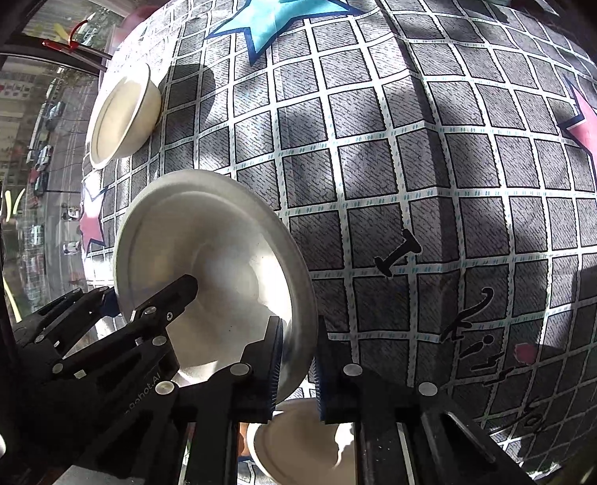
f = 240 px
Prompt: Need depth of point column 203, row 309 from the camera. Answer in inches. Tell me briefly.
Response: Point column 203, row 309 sits about 6.0 in away.

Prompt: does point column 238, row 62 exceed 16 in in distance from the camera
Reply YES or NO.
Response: NO.

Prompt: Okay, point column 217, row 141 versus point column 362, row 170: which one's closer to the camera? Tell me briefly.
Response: Point column 362, row 170 is closer.

